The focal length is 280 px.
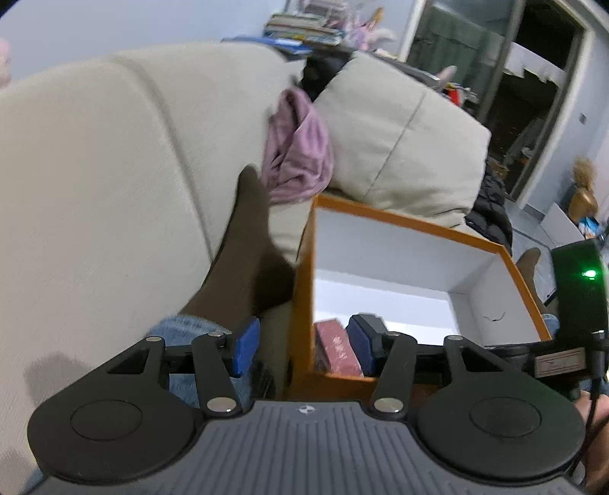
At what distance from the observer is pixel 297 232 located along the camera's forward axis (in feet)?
1.432

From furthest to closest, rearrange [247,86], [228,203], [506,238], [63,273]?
[506,238] → [247,86] → [228,203] → [63,273]

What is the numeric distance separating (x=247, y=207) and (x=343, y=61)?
0.517 meters

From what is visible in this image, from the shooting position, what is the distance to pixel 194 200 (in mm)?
304

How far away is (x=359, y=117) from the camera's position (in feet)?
1.670

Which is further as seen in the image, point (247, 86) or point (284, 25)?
point (284, 25)

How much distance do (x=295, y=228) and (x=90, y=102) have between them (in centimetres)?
33.8

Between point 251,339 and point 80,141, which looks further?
point 80,141

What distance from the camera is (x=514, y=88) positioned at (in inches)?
76.78

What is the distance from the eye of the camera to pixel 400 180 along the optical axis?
0.496 metres

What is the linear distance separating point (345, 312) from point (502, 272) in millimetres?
233

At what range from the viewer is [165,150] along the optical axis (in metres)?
0.248

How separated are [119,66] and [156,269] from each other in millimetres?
207

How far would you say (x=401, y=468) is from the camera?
0.135 feet

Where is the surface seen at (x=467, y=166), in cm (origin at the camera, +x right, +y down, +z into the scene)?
(35.5, -19.3, 52.6)

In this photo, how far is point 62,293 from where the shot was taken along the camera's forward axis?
13.3 cm

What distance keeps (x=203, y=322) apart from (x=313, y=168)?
0.340 meters

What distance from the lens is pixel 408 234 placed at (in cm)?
32.8

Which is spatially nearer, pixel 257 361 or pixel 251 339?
pixel 251 339

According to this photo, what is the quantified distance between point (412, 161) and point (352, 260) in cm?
27.2

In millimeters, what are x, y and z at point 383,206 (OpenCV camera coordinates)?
(147, -91, 513)

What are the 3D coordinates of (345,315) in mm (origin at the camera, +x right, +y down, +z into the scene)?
(49, 71, 334)

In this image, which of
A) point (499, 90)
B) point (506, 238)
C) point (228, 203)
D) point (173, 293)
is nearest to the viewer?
point (173, 293)
